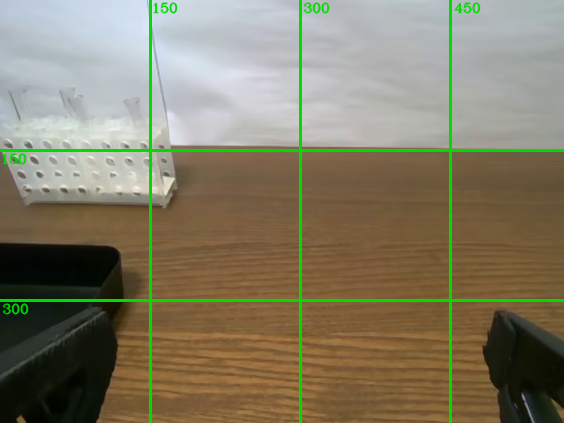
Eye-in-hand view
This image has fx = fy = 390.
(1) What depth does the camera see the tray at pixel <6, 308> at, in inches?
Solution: ~13.1 in
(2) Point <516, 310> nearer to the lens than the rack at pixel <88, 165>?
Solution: Yes
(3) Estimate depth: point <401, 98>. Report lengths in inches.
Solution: ~22.9 in
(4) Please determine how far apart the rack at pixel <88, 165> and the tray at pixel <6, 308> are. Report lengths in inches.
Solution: ~7.2 in
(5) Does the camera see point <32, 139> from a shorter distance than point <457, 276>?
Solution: No
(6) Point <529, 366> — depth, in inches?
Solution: ~3.0 in
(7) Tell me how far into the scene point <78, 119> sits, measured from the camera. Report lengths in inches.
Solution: ~18.5 in
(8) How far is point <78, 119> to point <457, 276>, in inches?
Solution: ~18.2 in
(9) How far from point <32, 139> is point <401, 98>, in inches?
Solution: ~19.4 in
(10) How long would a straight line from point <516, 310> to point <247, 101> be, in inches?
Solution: ~17.9 in
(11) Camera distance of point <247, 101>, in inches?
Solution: ~23.4 in
